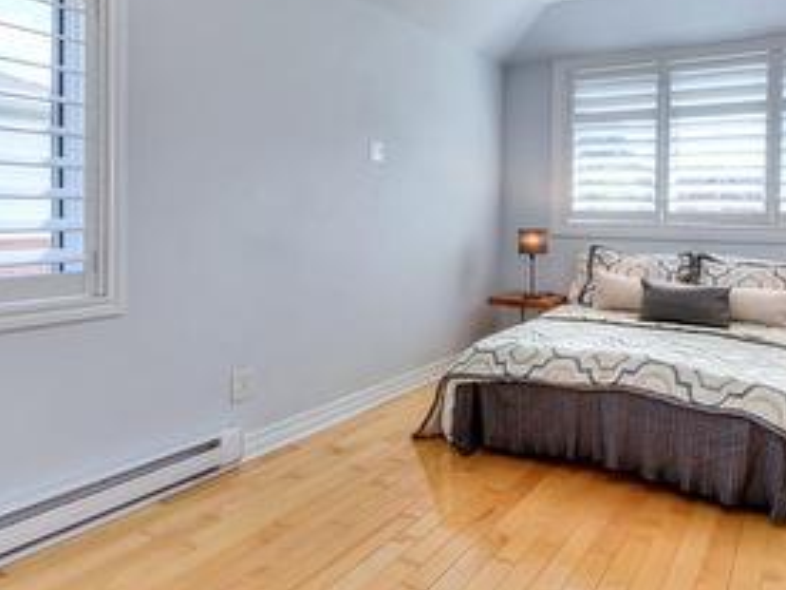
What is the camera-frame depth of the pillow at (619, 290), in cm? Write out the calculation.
Opposite edges: (590, 292), (643, 292)
True size across the view ≈ 33.1 cm
Apparent size = 643 − 590 = 53 px
Focal length ≈ 690 px
Distance = focal length × true size / apparent size = 690 × 33.1 / 53 = 430.9 cm
